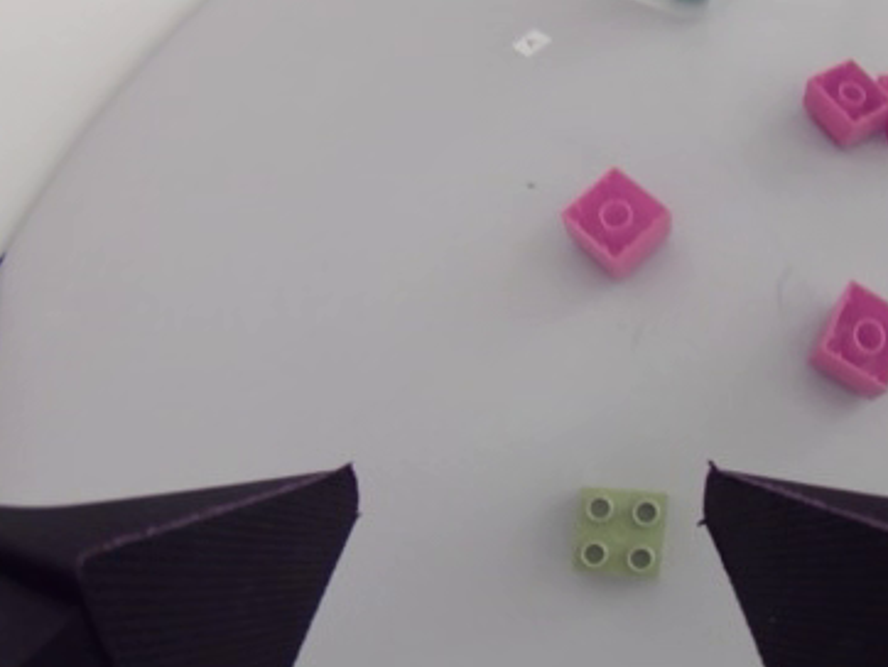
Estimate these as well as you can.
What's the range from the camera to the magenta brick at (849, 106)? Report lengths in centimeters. ~20.6 cm
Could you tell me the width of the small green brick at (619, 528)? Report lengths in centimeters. ~3.0 cm
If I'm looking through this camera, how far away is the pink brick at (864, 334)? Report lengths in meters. ~0.183 m
